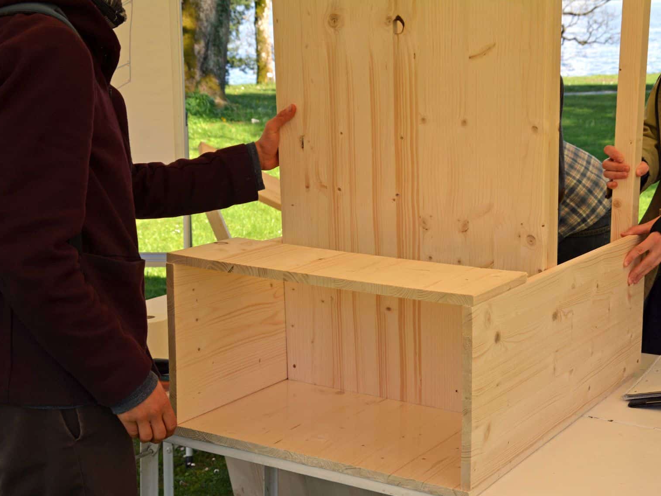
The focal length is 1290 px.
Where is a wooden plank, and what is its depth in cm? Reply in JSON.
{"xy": [352, 271], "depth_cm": 225.4}
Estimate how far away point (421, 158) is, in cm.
235.9
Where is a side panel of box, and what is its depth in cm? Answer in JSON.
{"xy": [547, 357], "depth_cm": 230.0}
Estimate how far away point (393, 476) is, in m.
2.21
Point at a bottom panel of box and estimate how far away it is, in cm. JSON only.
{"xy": [341, 435], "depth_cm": 239.1}
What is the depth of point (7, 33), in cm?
199.6
